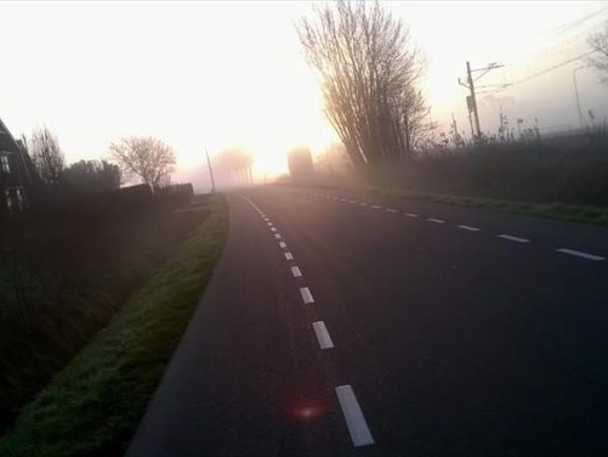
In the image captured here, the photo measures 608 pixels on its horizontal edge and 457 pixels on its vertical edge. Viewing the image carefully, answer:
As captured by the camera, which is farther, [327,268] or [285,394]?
[327,268]

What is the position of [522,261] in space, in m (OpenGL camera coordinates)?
(3.34, -0.51, -10.76)

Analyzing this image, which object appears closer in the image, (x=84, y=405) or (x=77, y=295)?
(x=84, y=405)

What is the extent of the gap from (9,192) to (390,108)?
2769 cm

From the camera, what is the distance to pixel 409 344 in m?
6.82

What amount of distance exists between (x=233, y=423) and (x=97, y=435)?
3.92ft

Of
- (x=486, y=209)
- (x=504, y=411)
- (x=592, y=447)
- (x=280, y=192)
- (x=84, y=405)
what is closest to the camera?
(x=592, y=447)

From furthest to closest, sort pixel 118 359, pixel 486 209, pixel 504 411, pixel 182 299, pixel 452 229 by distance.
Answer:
pixel 486 209, pixel 452 229, pixel 182 299, pixel 118 359, pixel 504 411

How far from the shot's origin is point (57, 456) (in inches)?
215

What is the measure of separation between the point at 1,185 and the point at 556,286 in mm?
21430

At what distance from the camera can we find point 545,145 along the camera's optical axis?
28.7 m

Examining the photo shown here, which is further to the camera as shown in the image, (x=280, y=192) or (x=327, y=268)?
(x=280, y=192)

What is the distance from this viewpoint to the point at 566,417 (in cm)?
451

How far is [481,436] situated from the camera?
437 cm

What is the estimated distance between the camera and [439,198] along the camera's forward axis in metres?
26.8

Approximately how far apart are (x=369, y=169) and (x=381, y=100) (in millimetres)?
4913

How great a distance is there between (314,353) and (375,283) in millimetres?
3589

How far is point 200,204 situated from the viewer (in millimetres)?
57273

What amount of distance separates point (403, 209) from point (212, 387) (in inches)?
725

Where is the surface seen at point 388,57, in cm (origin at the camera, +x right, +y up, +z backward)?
(576, 1157, -4771)

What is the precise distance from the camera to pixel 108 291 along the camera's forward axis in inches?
580

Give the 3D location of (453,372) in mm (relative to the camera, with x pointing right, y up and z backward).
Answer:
(1220, -1175, -5749)

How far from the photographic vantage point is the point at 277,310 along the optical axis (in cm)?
975
